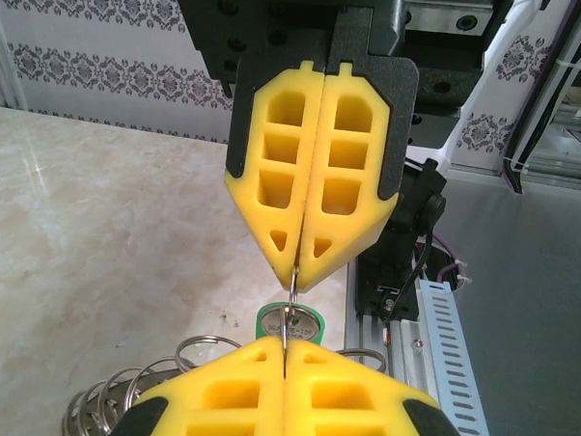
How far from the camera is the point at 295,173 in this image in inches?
4.29

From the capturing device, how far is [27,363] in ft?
1.096

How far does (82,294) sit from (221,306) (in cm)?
15.0

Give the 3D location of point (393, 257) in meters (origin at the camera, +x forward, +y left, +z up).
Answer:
(0.456, -0.123, -0.047)

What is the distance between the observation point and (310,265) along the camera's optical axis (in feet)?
0.356

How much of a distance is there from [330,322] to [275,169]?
32.9cm

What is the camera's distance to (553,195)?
68.9cm

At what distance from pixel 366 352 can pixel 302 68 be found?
1.067 feet

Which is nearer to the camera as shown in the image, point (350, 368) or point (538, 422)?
point (350, 368)

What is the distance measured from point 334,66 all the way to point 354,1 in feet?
0.068

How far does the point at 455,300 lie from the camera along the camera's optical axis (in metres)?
0.456

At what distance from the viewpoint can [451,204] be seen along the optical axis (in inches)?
24.72

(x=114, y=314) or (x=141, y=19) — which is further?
(x=141, y=19)

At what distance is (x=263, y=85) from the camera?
4.39 inches

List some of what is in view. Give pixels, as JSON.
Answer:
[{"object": "green-headed key", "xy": [310, 325]}]

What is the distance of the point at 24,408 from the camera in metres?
0.304

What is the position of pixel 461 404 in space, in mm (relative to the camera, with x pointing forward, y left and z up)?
(351, -159, -173)
